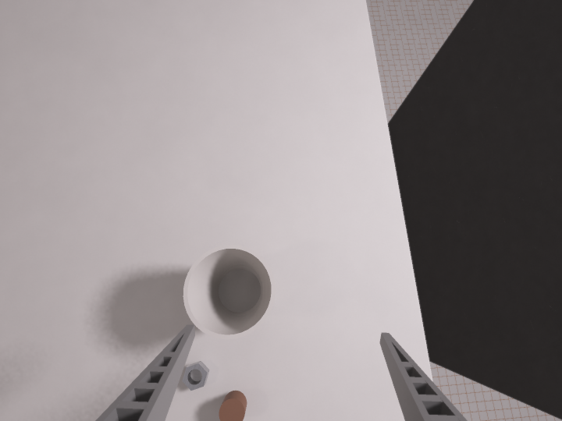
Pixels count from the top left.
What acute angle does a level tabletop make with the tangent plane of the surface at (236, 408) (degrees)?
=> approximately 0 deg
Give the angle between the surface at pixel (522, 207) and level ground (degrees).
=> approximately 90 deg
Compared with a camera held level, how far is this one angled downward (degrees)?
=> approximately 75 deg
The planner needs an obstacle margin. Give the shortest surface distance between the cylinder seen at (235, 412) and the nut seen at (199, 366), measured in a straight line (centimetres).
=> approximately 2.1 centimetres
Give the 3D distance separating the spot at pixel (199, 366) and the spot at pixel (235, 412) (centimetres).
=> approximately 4.8 centimetres
